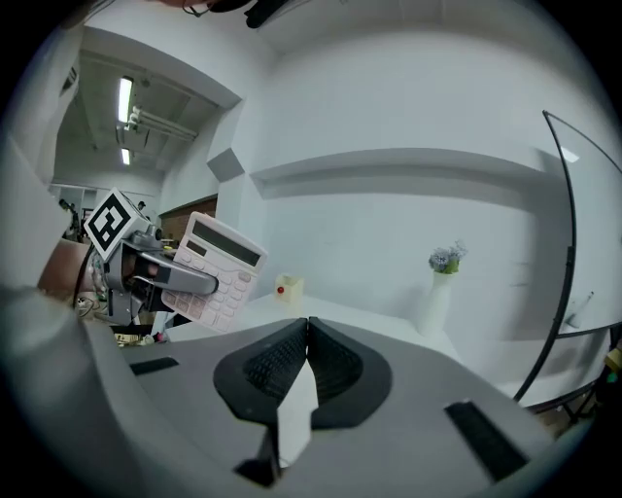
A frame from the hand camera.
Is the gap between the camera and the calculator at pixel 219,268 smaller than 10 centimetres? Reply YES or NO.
NO

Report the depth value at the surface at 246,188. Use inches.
38.3 inches

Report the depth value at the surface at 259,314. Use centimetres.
53.1 centimetres

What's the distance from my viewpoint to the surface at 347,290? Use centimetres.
79.2 centimetres

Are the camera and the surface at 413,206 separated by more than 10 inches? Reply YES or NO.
YES

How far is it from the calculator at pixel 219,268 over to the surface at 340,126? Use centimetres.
86.1 centimetres

